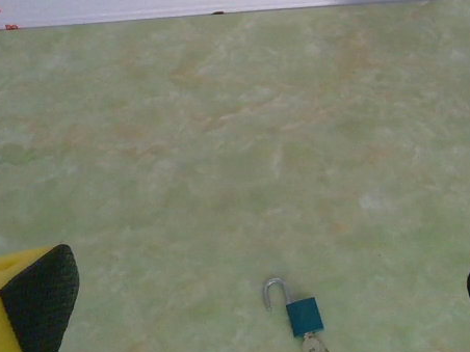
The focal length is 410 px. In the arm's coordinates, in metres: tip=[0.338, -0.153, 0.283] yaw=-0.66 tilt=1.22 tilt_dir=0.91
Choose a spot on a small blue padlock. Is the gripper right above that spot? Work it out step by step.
Small blue padlock: at (305, 318)
Going straight down, the gripper lands: below the picture
Gap right in the picture ≈ 0.028 m
Gap up in the picture ≈ 0.049 m
Picture right, in the arm's axes = (cos(yaw), sin(yaw)) = (cos(-0.66), sin(-0.66)) = (0.790, -0.613)
Picture up, in the arm's axes = (-sin(yaw), cos(yaw)) = (0.613, 0.790)
Move = gap right · picture right + gap up · picture up = 0.028 · (0.790, -0.613) + 0.049 · (0.613, 0.790) = (0.052, 0.022) m
New position = tip + move = (0.338, -0.153) + (0.052, 0.022) = (0.390, -0.131) m
Distance to move = √(0.052² + 0.022²) = 0.056 m
Lined up (within 0.02 m)? 0.056 ≥ 0.02, so no
